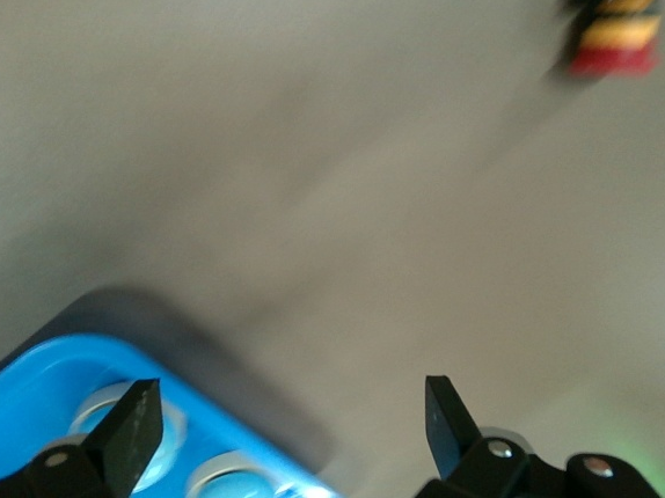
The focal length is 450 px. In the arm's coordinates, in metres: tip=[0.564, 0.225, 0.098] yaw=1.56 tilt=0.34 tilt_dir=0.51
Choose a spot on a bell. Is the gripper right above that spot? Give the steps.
Bell: at (228, 477)
Going straight down, the gripper lands at: (270, 255)
Error right in the picture ≈ -0.038 m
Error up in the picture ≈ -0.151 m
Picture right, in the arm's axes = (cos(yaw), sin(yaw)) = (cos(1.56), sin(1.56)) = (0.011, 1.000)
Picture up, in the arm's axes = (-sin(yaw), cos(yaw)) = (-1.000, 0.011)
Move = error right × picture right + error up × picture up = -0.038 × (0.011, 1.000) + (-0.151) × (-1.000, 0.011) = (0.151, -0.040) m
New position = tip + move = (0.564, 0.225) + (0.151, -0.040) = (0.715, 0.185) m
Distance to move = √(0.151² + (-0.040)²) = 0.156 m
Lined up (within 0.02 m)? 0.156 ≥ 0.02, so no
